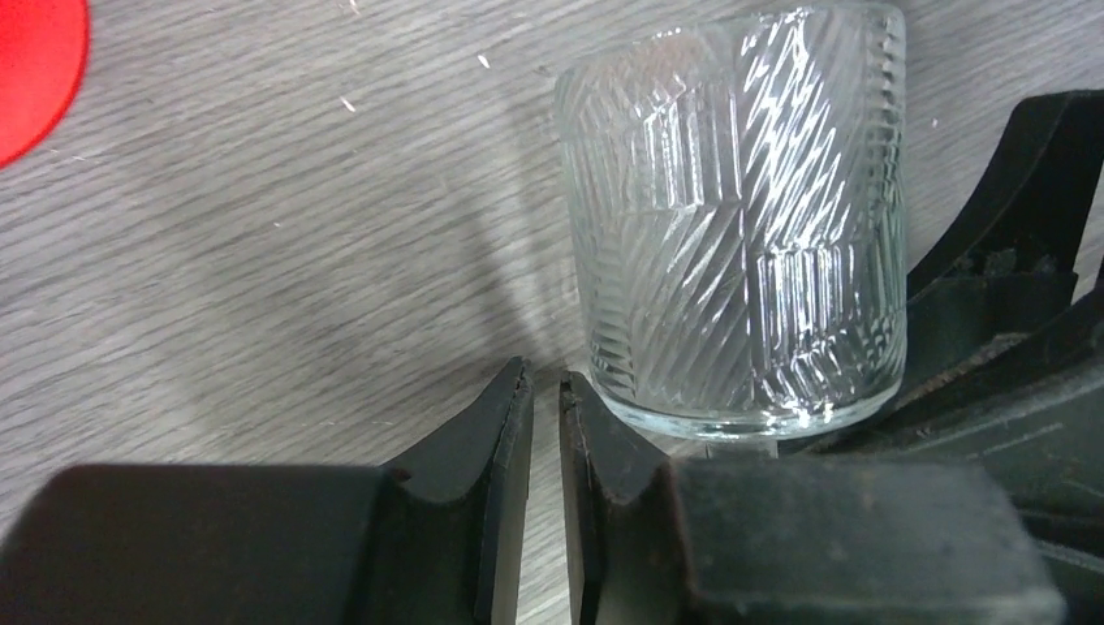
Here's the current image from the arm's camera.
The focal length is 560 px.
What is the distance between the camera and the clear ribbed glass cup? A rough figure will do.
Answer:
The z-distance from the camera to the clear ribbed glass cup is 10 centimeters.
